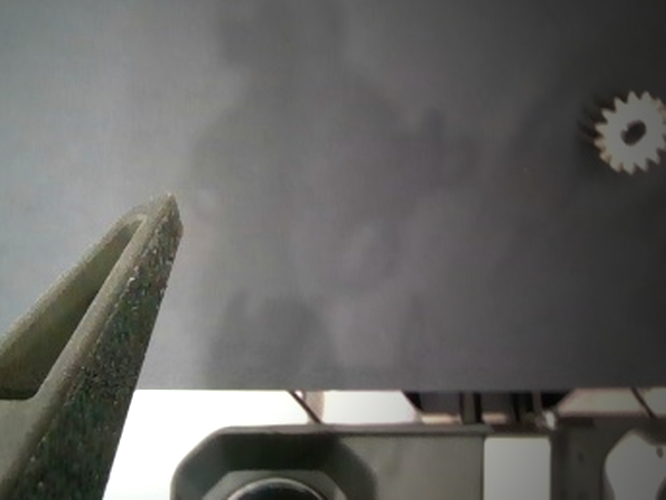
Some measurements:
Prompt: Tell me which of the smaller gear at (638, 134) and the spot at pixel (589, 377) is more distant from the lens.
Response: the spot at pixel (589, 377)

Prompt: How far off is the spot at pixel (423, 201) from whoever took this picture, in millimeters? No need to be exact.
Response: ~357 mm

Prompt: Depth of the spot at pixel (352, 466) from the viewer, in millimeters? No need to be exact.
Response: ~455 mm

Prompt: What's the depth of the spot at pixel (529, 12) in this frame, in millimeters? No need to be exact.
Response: ~320 mm

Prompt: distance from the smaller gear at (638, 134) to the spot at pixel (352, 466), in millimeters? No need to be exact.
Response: ~295 mm

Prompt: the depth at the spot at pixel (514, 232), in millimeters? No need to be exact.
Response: ~366 mm

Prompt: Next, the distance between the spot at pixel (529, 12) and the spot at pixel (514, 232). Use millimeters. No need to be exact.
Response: ~123 mm

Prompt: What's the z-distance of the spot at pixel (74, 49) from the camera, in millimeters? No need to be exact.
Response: ~319 mm

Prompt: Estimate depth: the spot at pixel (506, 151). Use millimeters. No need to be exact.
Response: ~347 mm

